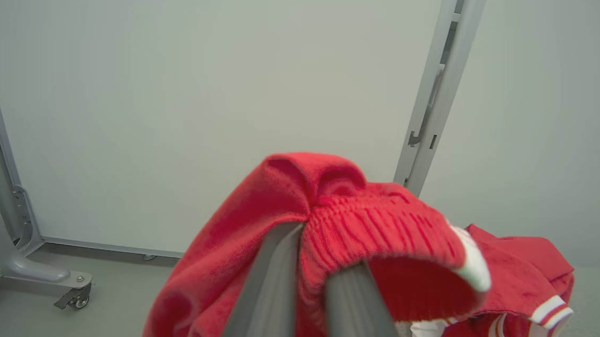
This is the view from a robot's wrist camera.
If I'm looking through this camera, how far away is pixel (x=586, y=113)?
57.2 cm

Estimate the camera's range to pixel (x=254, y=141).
61.2 cm

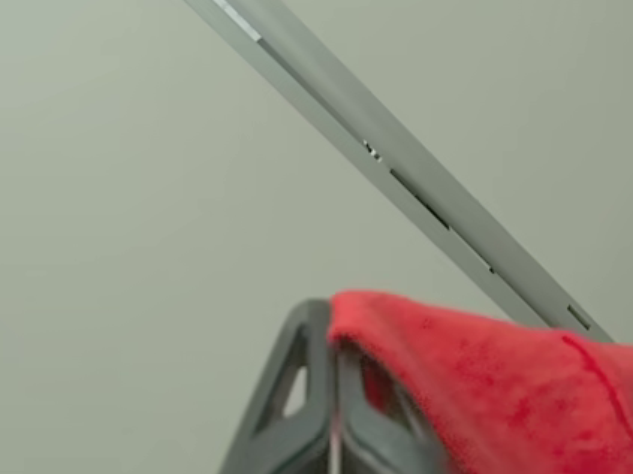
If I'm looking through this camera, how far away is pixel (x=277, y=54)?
75.4 cm

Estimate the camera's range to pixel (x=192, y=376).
56.3 cm

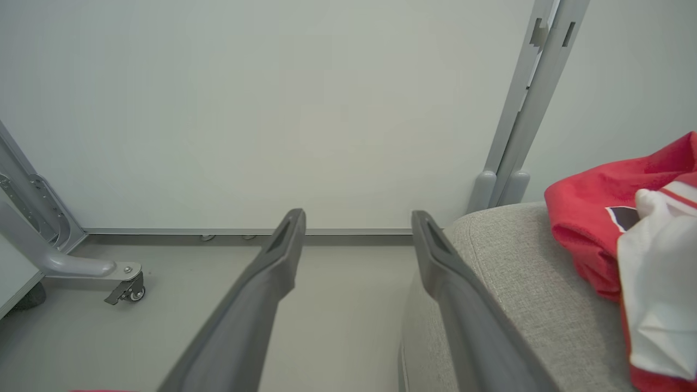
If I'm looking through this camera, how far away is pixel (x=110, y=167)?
54.4 cm

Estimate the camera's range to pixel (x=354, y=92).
45.5 cm

